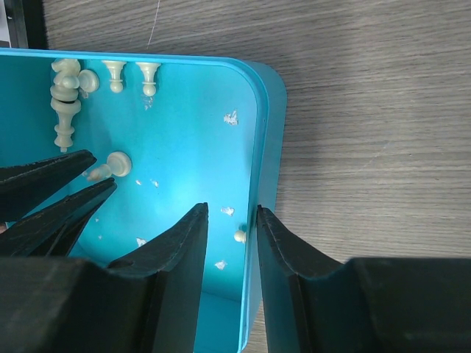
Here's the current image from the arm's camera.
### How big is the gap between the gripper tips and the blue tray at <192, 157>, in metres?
0.07 metres

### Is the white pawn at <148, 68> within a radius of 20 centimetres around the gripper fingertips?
yes

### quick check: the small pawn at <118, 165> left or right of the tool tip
left

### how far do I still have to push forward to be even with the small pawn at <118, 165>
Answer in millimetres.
65 millimetres

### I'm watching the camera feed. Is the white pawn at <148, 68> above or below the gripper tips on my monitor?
above

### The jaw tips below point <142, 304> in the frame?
no

